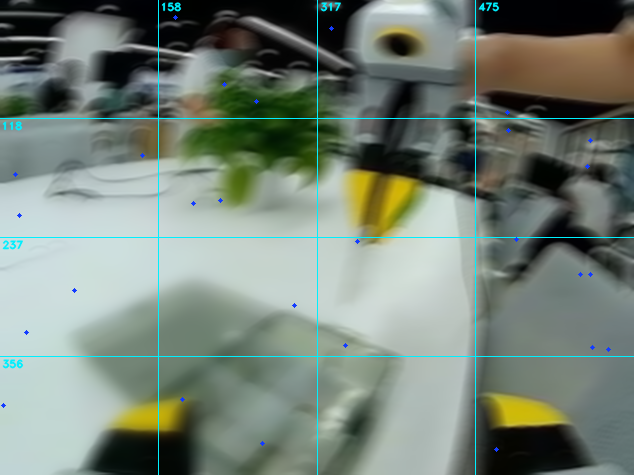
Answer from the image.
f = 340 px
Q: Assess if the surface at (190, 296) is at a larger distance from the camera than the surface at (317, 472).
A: yes
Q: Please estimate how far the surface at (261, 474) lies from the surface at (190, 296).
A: 8.1 inches
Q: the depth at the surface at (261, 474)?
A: 7.1 inches
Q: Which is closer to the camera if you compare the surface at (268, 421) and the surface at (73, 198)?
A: the surface at (268, 421)
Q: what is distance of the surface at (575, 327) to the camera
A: 9.3 inches
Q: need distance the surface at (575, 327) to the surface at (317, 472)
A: 10.2 inches
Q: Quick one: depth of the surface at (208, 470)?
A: 6.7 inches
